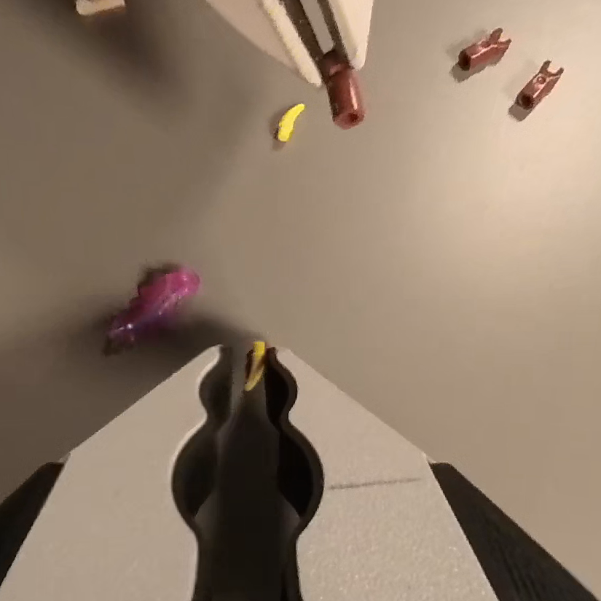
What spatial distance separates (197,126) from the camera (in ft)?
0.596

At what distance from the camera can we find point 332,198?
174 millimetres

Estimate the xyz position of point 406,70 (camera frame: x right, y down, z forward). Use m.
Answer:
(0.030, -0.064, 0.190)

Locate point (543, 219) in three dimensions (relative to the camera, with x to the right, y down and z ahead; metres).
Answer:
(0.065, -0.019, 0.173)

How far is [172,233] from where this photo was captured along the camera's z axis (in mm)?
169

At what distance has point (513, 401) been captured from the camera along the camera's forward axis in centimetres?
15.3

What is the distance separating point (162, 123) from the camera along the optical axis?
0.597ft

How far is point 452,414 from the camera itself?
0.496ft

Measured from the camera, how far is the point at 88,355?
0.154 metres

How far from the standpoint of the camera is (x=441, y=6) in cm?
19.9

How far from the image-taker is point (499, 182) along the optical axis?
0.580 ft
